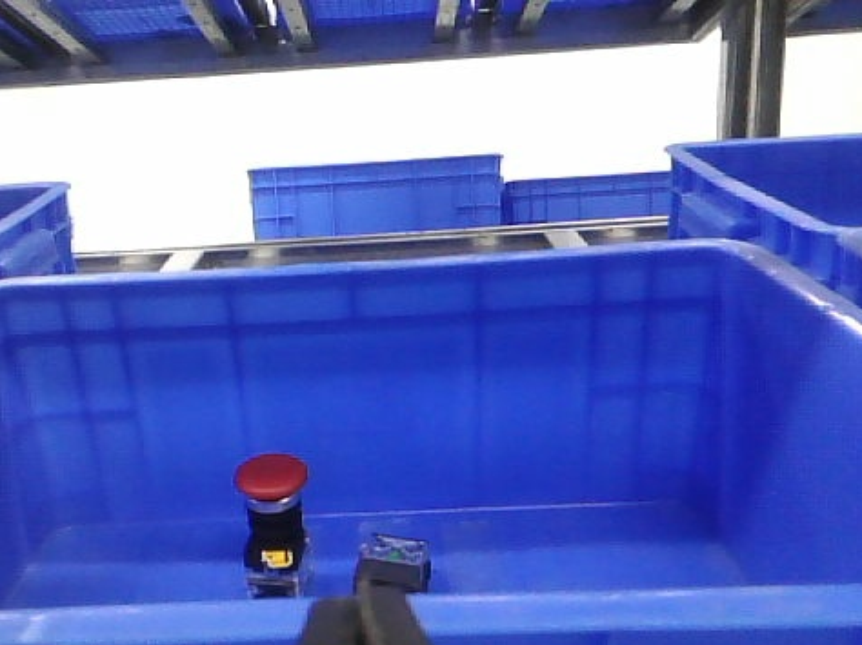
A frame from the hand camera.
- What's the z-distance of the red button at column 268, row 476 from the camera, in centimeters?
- approx. 46 centimeters
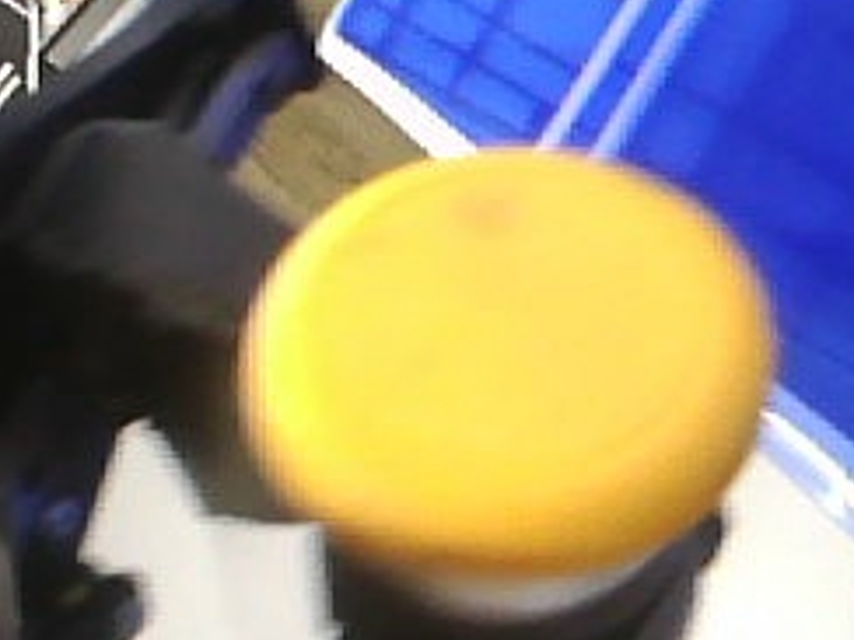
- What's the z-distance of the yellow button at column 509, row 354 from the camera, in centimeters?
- approx. 12 centimeters
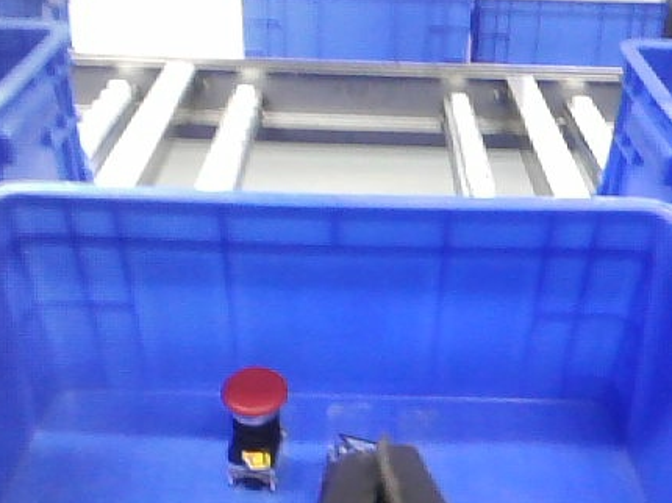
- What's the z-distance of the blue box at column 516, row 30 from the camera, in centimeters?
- approx. 177 centimeters
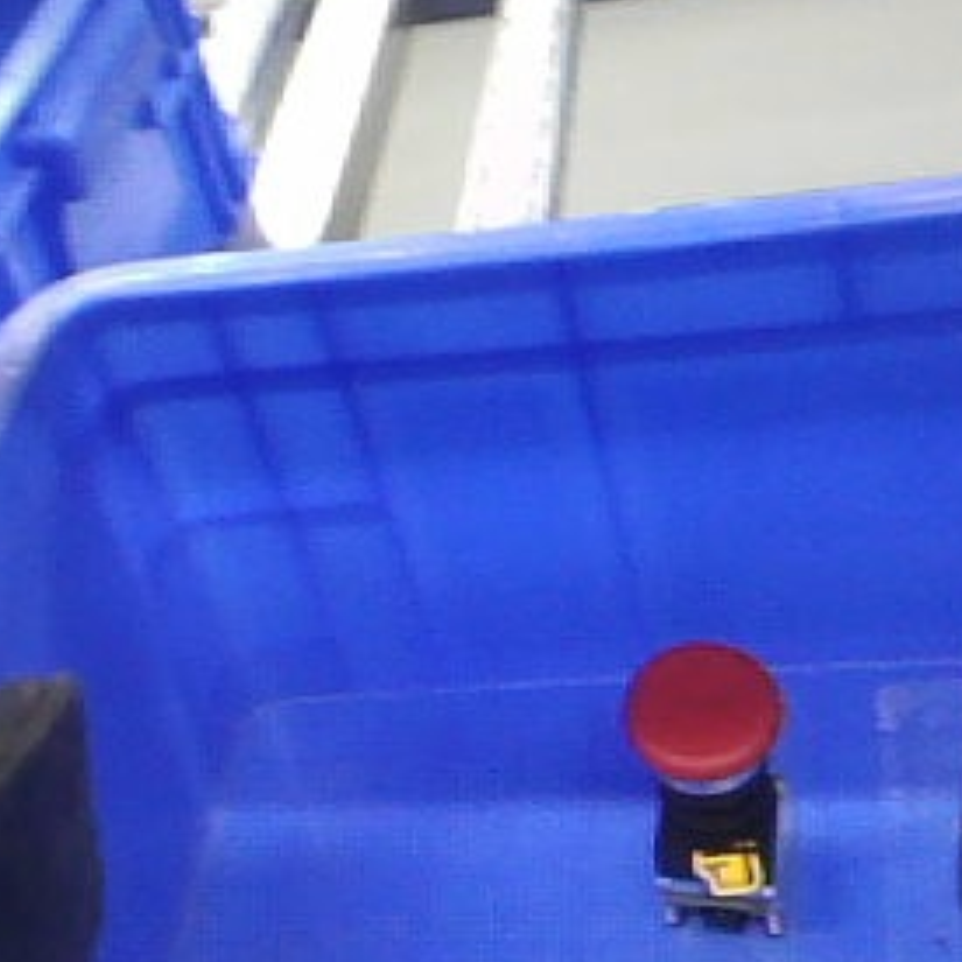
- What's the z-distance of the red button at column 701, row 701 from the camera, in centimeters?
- approx. 42 centimeters
